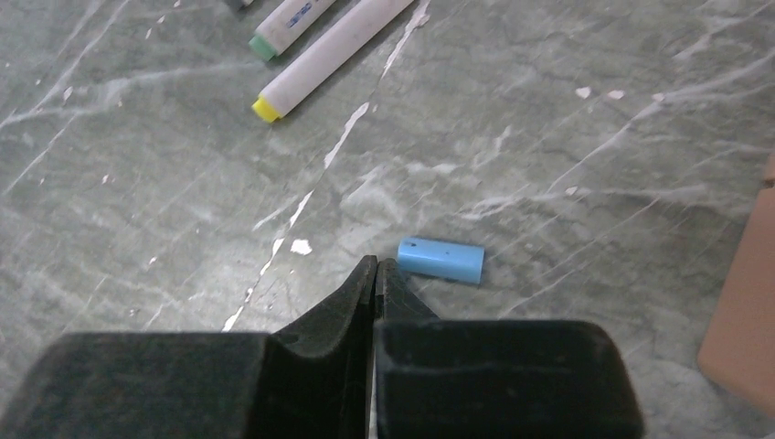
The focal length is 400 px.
Operator: Suppose this picture is shown in a mirrored, selfie-style preview. Does the blue pen cap seen at (431, 258) appear on the right or left side of the green cap seen at (260, 46)?
[A] left
[B] right
Robot: [A] left
Operator: If I stand where the camera is, which way do I move my hand to go from the green cap seen at (260, 46) to the blue pen cap seen at (431, 258), right or left?
[A] left
[B] right
Robot: [B] right
Operator: If you rotated this photo by 180 degrees, would the green cap seen at (260, 46) be the lower of the two, compared with the blue pen cap seen at (431, 258)?
[A] yes
[B] no
Robot: [A] yes
